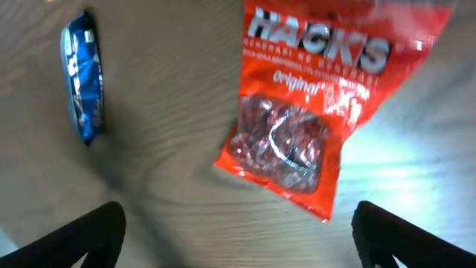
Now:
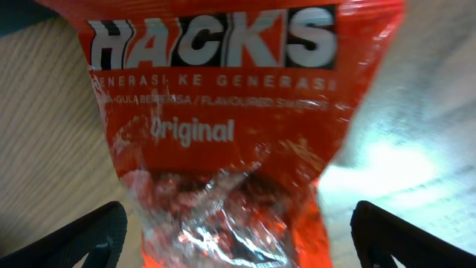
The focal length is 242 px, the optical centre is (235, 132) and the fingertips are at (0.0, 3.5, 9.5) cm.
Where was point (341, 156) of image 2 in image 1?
[364, 128]
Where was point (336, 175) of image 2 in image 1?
[356, 141]
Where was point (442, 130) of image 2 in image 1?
[429, 133]
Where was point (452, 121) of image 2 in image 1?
[437, 130]
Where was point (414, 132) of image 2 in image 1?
[412, 130]
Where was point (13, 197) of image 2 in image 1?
[136, 94]
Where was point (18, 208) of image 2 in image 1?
[137, 101]
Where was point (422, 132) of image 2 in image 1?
[416, 131]
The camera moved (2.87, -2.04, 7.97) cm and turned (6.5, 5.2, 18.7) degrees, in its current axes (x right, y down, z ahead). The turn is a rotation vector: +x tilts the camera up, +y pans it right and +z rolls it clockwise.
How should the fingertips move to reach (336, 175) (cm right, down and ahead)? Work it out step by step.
In image 1: (356, 141)
Lens distortion: small
With the camera's turn undone = (356, 141) rotated by (-6.5, -5.2, -18.7) degrees = (331, 133)
Shift in y = 133 - 175 = -42 px
Pixels from centre = 133 - 132 = 1 px
Depth = (focal length * move down - pixels from centre * move ahead) / shift = (242 * (-2.04) - 1 * 7.97) / (-42) = (-493.68 - 7.97) / (-42) = -501.65 / (-42) = 11.9 cm
Right of the camera = (x - centre x) * depth / focal length = (336 - 235) * 11.9 / 242 = 5.0 cm
Down from the camera = (y - centre y) * depth / focal length = (175 - 132) * 11.9 / 242 = 2.1 cm
Offset = (right, down, depth) - fingertips = (5.0, 2.1, 11.9) - (0.0, 3.5, 9.5) = (5.0, -1.4, 2.4) cm
Would closing now pinch that exact spot? no
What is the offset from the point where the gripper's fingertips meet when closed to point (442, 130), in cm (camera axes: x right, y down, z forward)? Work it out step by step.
In image 1: (429, 133)
Lens distortion: small
With the camera's turn undone = (429, 133) rotated by (-6.5, -5.2, -18.7) degrees = (390, 104)
Shift in x = 390 - 442 = -52 px
Pixels from centre = 390 - 235 = 155 px
Depth = (focal length * move right - pixels from centre * move ahead) / shift = (242 * 2.87 - 155 * 7.97) / (-52) = (694.54 - 1235.35) / (-52) = -540.81 / (-52) = 10.4 cm
Right of the camera = (x - centre x) * depth / focal length = (442 - 235) * 10.4 / 242 = 8.9 cm
Down from the camera = (y - centre y) * depth / focal length = (130 - 132) * 10.4 / 242 = -0.1 cm
Offset = (right, down, depth) - fingertips = (8.9, -0.1, 10.4) - (0.0, 3.5, 9.5) = (8.9, -3.6, 0.9) cm
Would closing now pinch that exact spot? no
